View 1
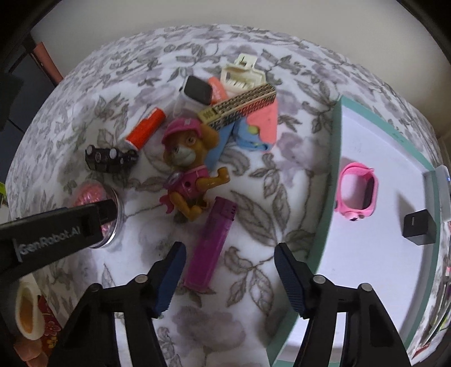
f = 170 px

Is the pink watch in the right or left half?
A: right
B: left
A: right

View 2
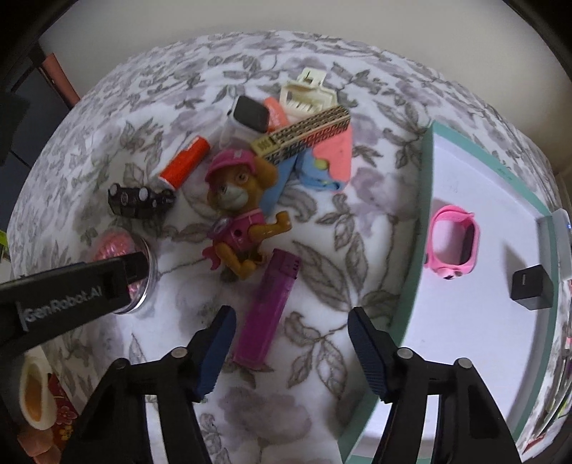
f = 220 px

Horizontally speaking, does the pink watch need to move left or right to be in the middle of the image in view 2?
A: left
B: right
A: left

